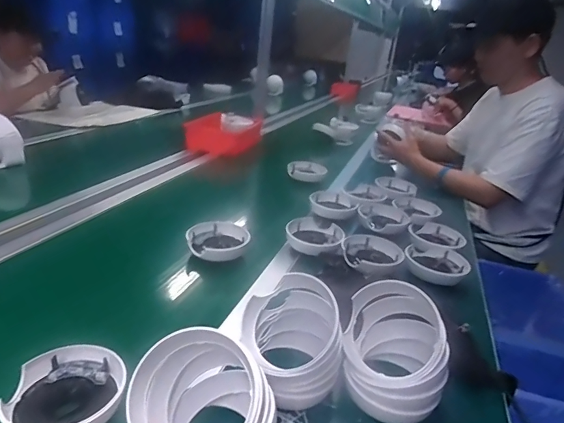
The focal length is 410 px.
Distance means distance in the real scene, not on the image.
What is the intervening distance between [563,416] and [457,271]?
1.010 ft

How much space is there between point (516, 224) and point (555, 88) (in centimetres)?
39.9

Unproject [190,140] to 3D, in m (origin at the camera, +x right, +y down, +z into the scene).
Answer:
(-0.310, -0.241, 1.382)

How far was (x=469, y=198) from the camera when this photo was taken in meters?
1.276

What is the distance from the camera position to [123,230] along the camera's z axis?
3.997ft

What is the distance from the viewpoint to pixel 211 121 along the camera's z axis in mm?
1468

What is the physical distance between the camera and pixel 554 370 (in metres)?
0.871

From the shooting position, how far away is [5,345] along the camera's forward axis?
1010 millimetres

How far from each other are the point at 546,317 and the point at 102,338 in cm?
125.2

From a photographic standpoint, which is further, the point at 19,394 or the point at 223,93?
the point at 223,93

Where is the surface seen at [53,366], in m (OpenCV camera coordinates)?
(-0.260, 0.177, 0.464)

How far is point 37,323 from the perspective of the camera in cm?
106.2

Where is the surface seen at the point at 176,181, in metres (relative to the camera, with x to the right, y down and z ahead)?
(-0.338, -0.095, 1.310)

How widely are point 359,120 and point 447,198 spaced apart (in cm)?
118.3

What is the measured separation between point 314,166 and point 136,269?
24.67 inches

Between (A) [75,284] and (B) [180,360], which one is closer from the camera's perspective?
(B) [180,360]

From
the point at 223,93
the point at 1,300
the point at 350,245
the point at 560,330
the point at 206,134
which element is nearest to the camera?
the point at 350,245

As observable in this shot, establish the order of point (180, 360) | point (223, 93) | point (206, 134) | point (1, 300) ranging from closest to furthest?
point (180, 360)
point (1, 300)
point (206, 134)
point (223, 93)

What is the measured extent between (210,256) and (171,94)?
54.78 inches

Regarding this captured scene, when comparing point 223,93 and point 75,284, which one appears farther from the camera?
point 223,93

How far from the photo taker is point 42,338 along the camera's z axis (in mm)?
1061

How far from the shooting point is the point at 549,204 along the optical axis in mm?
1243

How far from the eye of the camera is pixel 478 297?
2.492 feet
